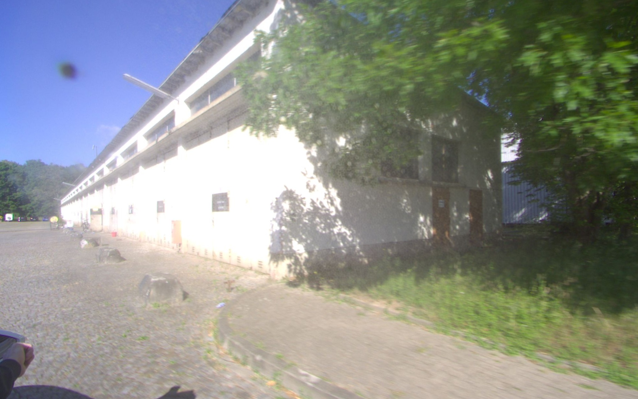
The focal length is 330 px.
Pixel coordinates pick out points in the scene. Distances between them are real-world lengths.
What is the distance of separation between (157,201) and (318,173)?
9.92m

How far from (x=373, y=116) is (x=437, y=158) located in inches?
360

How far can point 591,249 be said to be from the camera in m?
8.49

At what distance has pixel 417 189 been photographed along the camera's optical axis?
29.9ft

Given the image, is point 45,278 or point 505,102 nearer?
point 505,102

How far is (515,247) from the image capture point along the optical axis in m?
10.7

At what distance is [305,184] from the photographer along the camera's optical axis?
22.1ft

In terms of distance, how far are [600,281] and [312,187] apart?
5.13 meters

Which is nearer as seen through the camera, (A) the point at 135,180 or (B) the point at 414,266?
(B) the point at 414,266

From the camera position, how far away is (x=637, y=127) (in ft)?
8.43

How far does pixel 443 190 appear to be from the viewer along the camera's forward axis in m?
9.92

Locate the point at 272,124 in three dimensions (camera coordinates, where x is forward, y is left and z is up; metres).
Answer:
(3.93, 0.54, 0.84)

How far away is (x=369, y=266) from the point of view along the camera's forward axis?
7492mm

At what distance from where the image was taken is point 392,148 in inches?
158

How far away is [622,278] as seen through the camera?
17.0 ft

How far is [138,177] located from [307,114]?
653 inches

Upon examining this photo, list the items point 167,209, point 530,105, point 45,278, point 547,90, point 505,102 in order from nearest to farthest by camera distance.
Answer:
point 547,90
point 530,105
point 505,102
point 45,278
point 167,209

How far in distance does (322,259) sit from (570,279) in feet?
14.4

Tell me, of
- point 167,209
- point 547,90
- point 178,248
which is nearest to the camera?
point 547,90

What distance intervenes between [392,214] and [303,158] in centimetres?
297

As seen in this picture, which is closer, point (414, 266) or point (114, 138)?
point (414, 266)

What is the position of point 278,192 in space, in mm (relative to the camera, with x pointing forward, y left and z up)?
(6502, 778, 120)

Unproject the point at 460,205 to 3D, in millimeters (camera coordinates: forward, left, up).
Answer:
(10592, -4502, -190)
